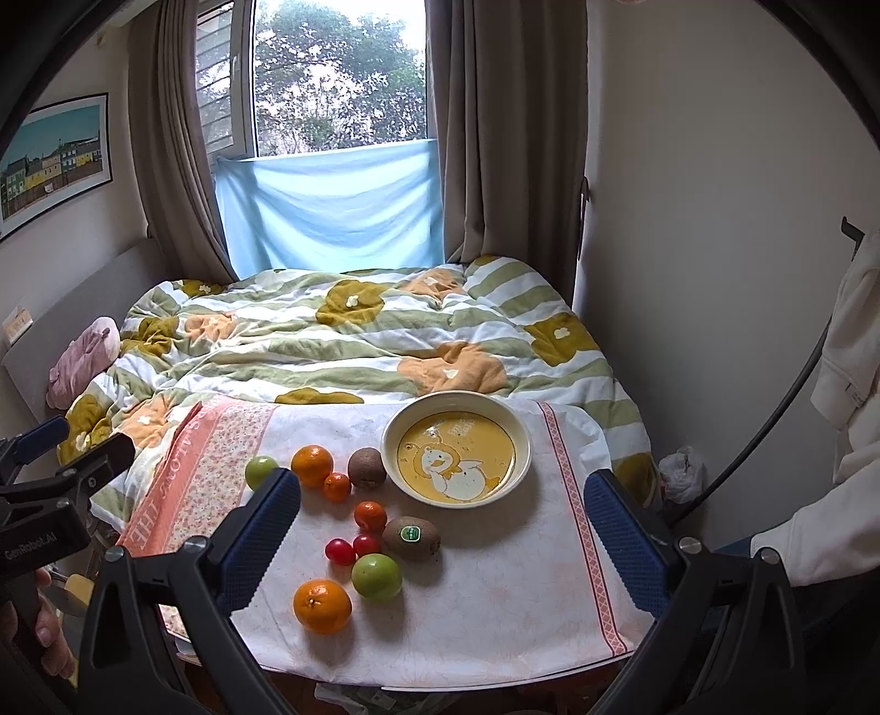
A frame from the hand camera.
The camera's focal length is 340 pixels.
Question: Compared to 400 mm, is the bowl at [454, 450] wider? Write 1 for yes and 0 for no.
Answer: 0

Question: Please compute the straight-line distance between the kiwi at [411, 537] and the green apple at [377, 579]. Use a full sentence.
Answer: Measured in 3D, the distance from the kiwi at [411, 537] to the green apple at [377, 579] is 62 mm.

